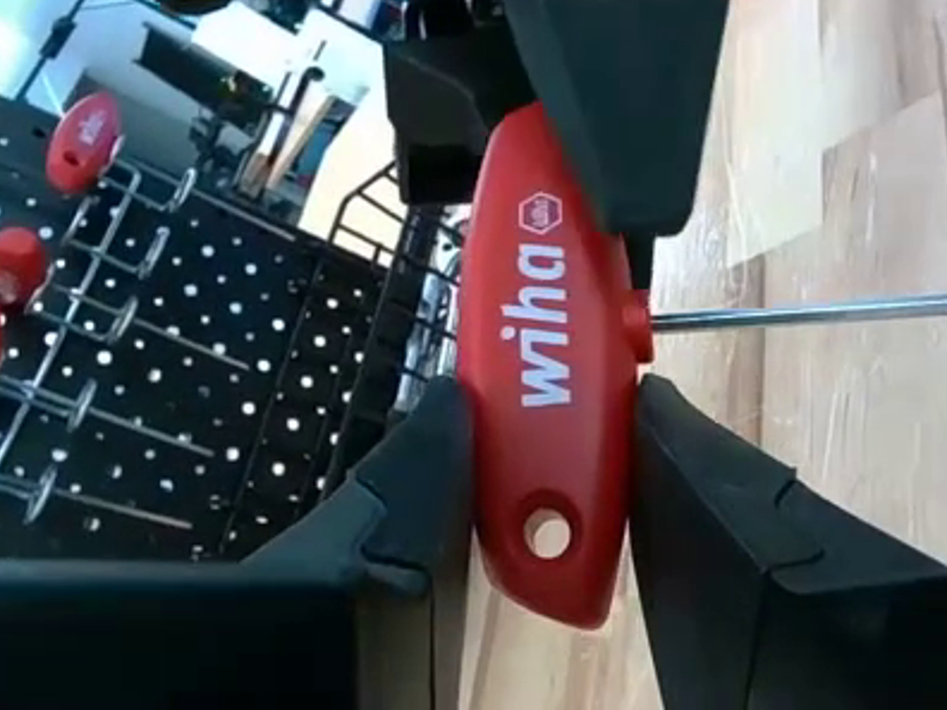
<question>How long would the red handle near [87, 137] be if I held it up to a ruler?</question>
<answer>around 5.1 centimetres</answer>
